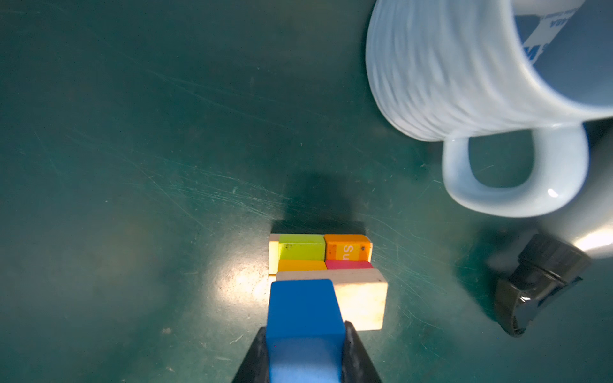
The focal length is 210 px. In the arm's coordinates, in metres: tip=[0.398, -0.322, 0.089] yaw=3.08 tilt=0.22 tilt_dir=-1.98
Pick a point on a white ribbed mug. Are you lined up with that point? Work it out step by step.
White ribbed mug: at (465, 72)
Spot straight below the gripper: (300, 336)
Gap right in the picture ≈ 0.056 m
Gap up in the picture ≈ 0.098 m
Picture right, in the arm's axes = (cos(yaw), sin(yaw)) = (cos(3.08), sin(3.08)) = (-0.998, 0.062)
Picture up, in the arm's axes = (-sin(yaw), cos(yaw)) = (-0.062, -0.998)
Move = gap right × picture right + gap up × picture up = 0.056 × (-0.998, 0.062) + 0.098 × (-0.062, -0.998) = (-0.062, -0.094) m
Target = tip + move = (0.398, -0.322) + (-0.062, -0.094) = (0.336, -0.416) m
Length of the move = √((-0.062)² + (-0.094)²) = 0.113 m
Lined up (within 0.02 m)? 0.113 ≥ 0.02, so no
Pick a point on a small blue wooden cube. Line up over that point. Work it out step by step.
Small blue wooden cube: at (303, 305)
Spot straight below the gripper: (300, 336)
Gap right in the picture ≈ 0.001 m
Gap up in the picture ≈ 0.012 m
Picture right, in the arm's axes = (cos(yaw), sin(yaw)) = (cos(3.08), sin(3.08)) = (-0.998, 0.062)
Picture up, in the arm's axes = (-sin(yaw), cos(yaw)) = (-0.062, -0.998)
Move = gap right × picture right + gap up × picture up = 0.001 × (-0.998, 0.062) + 0.012 × (-0.062, -0.998) = (-0.002, -0.012) m
Target = tip + move = (0.398, -0.322) + (-0.002, -0.012) = (0.396, -0.334) m
Length of the move = √((-0.002)² + (-0.012)²) = 0.012 m
Lined up before moving (within 0.02 m)? 0.012 < 0.02, so yes
